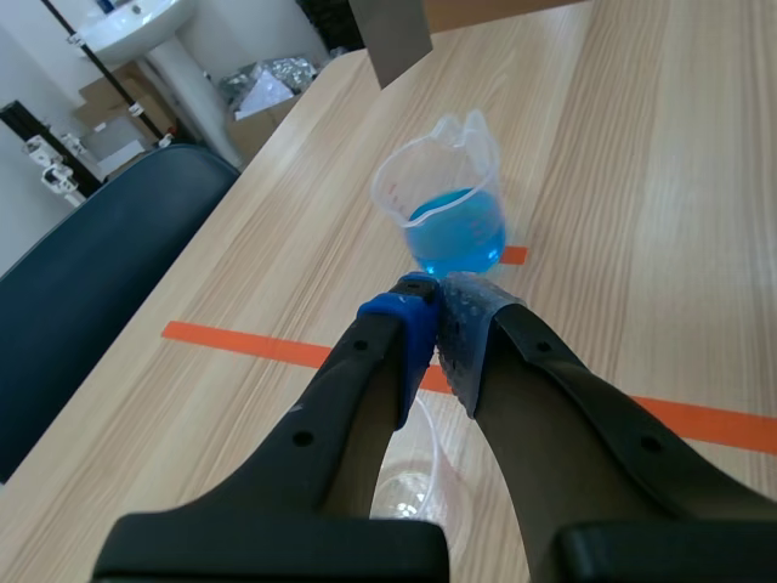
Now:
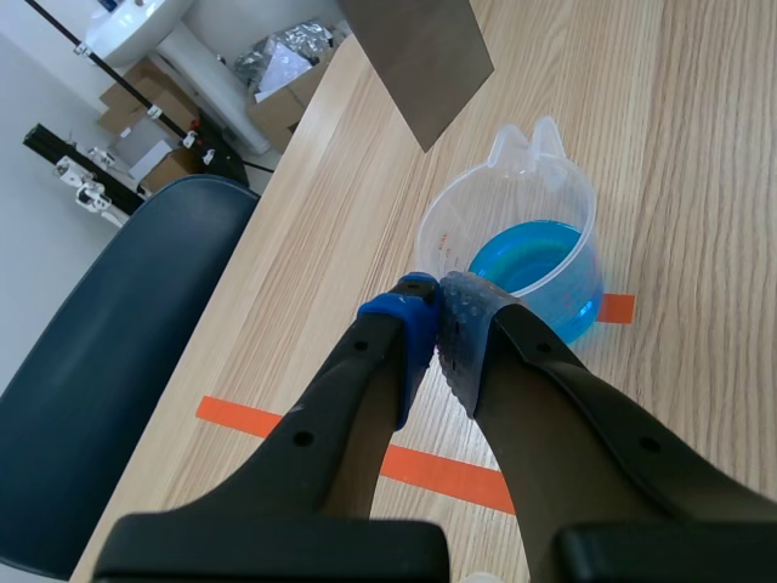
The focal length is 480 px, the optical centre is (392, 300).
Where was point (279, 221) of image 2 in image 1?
[257, 192]
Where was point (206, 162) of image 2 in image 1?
hidden
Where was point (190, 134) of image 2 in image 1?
[166, 136]
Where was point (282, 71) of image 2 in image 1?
[264, 95]
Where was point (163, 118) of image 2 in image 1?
[143, 117]
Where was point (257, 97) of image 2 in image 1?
[237, 115]
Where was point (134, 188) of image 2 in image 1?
[101, 179]
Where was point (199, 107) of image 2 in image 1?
[177, 117]
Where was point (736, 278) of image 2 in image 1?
[595, 238]
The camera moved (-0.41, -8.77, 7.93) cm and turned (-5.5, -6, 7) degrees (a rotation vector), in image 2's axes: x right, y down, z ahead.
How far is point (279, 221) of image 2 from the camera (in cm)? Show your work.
Match in image 1: (257, 192)
Lens distortion: small
With the camera's turn undone = (257, 192) rotated by (5.5, 6, -7) degrees = (292, 160)
Parallax in y = 160 - 221 = -61 px
Pixels from centre = 160 - 300 = -140 px
Depth = (focal length × move down - pixels from centre × move ahead) / parallax = (480 × (-8.77) - (-140) × 7.93) / (-61) = (-4209.6 - (-1110.2)) / (-61) = -3099.4 / (-61) = 50.8 cm
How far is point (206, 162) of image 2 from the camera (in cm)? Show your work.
Match in image 1: hidden, so can't triangulate
Depth ≈ 203.3 cm
